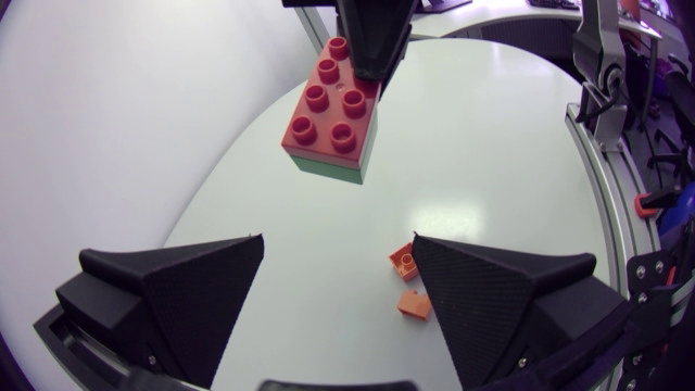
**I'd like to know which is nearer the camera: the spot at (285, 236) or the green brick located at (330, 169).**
the green brick located at (330, 169)

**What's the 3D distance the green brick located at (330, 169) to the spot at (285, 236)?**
about 0.305 m

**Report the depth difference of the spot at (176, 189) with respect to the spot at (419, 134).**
about 0.177 m

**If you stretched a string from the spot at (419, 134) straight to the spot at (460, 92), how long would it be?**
about 0.152 m

